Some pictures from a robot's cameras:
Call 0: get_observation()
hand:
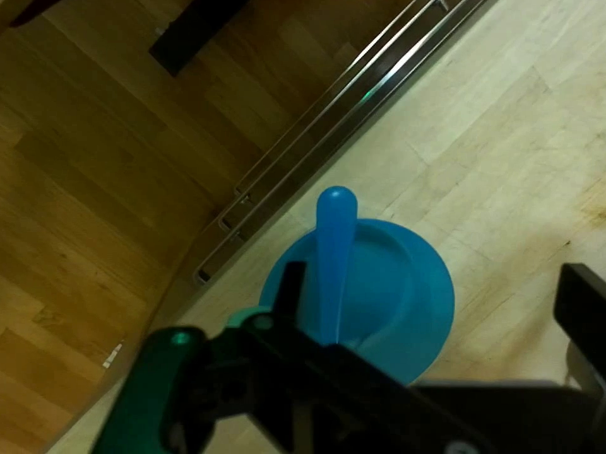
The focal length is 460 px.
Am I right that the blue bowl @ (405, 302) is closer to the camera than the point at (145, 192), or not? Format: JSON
{"answer": true}
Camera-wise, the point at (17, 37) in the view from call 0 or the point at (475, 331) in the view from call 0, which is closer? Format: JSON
{"answer": "point at (475, 331) in the view from call 0"}
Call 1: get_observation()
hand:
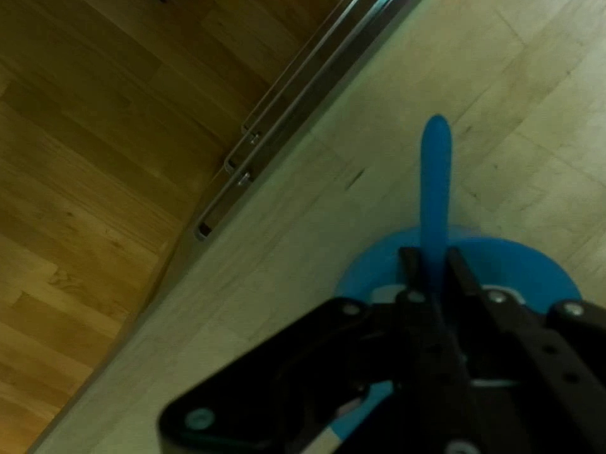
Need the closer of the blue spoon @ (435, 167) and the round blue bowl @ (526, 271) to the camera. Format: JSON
{"answer": "blue spoon"}
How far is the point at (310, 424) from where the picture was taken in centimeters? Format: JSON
{"answer_cm": 10.6}
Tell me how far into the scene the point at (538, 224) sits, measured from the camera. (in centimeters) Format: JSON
{"answer_cm": 21.9}
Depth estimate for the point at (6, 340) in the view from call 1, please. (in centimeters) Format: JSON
{"answer_cm": 132.0}
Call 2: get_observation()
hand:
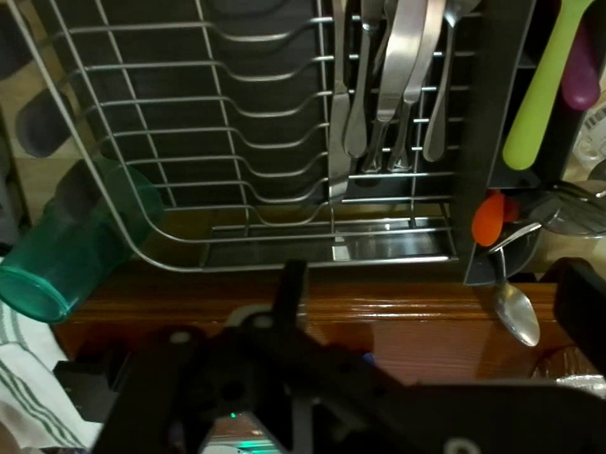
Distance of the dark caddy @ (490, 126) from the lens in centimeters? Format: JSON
{"answer_cm": 32.2}
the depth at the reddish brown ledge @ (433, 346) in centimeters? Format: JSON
{"answer_cm": 47.6}
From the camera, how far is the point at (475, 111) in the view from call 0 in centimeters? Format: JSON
{"answer_cm": 29.0}
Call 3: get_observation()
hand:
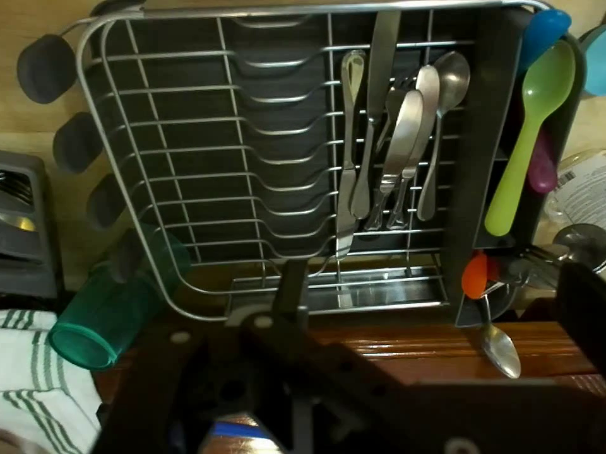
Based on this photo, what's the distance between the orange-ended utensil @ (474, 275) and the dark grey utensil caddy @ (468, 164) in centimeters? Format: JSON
{"answer_cm": 10.6}
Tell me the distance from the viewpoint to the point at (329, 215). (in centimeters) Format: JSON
{"answer_cm": 51.0}
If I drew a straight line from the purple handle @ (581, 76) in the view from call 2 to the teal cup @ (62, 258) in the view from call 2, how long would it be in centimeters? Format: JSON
{"answer_cm": 40.4}
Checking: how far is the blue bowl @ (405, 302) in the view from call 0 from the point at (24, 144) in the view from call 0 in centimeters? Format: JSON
{"answer_cm": 115.4}
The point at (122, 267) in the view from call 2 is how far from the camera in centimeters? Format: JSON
{"answer_cm": 47.4}
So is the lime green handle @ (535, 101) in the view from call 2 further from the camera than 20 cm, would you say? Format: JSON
{"answer": true}
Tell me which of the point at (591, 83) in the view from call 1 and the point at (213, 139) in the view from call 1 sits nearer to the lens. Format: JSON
{"answer": "point at (591, 83) in the view from call 1"}
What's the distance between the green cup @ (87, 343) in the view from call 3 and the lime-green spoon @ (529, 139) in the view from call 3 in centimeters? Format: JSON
{"answer_cm": 42.5}
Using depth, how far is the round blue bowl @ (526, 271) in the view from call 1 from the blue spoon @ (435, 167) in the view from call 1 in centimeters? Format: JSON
{"answer_cm": 6.5}
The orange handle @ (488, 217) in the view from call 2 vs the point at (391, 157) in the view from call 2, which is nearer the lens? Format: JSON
{"answer": "orange handle @ (488, 217) in the view from call 2"}
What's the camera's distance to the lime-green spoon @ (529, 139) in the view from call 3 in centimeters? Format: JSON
{"answer_cm": 33.6}
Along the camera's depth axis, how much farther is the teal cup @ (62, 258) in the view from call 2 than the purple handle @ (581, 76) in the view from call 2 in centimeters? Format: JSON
{"answer_cm": 13.7}
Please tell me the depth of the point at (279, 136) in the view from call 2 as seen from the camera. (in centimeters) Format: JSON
{"answer_cm": 40.7}
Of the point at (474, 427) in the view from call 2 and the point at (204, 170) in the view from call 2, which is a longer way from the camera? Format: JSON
{"answer": "point at (204, 170) in the view from call 2"}
